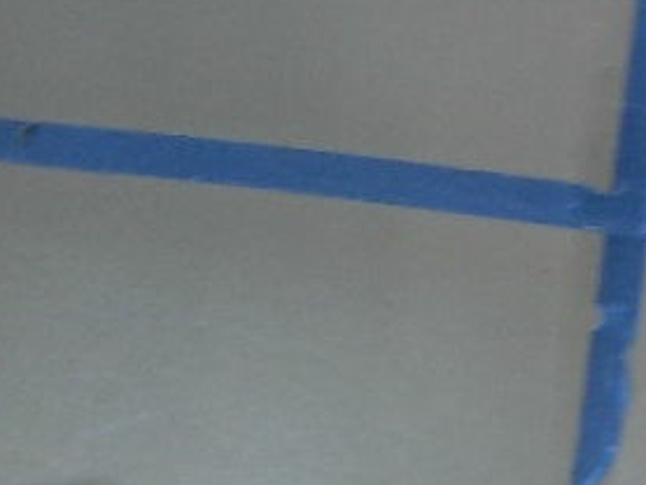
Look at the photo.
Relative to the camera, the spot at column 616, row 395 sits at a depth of 9.0 inches.
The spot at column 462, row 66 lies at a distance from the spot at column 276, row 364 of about 3.1 inches.
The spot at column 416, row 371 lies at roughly 9.4 inches from the camera.
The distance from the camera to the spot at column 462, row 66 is 9.2 inches.
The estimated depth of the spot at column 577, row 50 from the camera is 8.9 inches.
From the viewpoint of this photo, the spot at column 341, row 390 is 9.6 inches away.
